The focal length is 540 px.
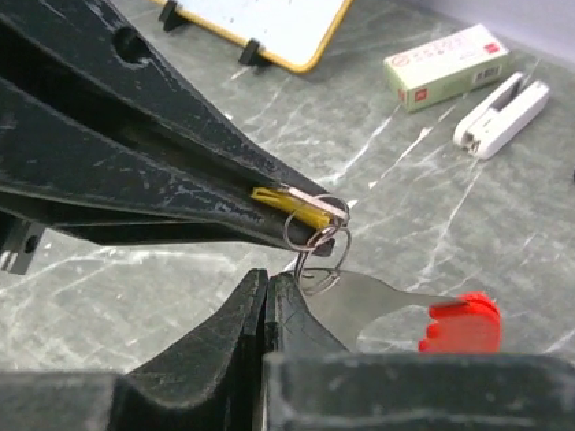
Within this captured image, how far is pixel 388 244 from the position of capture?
458mm

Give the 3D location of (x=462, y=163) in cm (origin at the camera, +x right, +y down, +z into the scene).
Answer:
(16.3, -4.9, 50.0)

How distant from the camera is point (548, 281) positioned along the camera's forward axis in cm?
41.9

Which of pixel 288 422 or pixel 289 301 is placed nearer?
pixel 288 422

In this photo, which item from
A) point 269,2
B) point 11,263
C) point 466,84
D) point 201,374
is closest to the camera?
point 201,374

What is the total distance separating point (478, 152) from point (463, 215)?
0.214 feet

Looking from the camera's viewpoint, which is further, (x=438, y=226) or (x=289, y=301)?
(x=438, y=226)

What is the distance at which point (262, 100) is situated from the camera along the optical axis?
58.9 centimetres

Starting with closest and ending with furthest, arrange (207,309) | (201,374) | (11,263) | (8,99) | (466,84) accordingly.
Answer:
1. (201,374)
2. (8,99)
3. (11,263)
4. (207,309)
5. (466,84)

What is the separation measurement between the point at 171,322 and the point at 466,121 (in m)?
0.318

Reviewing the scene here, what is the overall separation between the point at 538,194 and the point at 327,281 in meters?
0.364

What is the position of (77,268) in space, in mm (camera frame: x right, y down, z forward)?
(-189, 48, 485)

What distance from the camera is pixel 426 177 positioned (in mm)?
497

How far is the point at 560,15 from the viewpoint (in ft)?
1.847

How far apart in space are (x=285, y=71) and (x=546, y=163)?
0.294 m

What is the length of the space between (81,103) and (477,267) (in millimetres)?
380

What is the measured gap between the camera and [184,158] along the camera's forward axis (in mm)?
132

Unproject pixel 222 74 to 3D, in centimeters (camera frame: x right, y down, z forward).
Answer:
(-7.5, -16.3, 62.3)

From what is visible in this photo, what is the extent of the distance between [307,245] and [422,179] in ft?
1.201

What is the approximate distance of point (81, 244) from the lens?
1.641 feet

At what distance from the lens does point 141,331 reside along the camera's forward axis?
17.23 inches

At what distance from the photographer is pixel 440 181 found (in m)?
0.491

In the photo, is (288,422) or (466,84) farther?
(466,84)
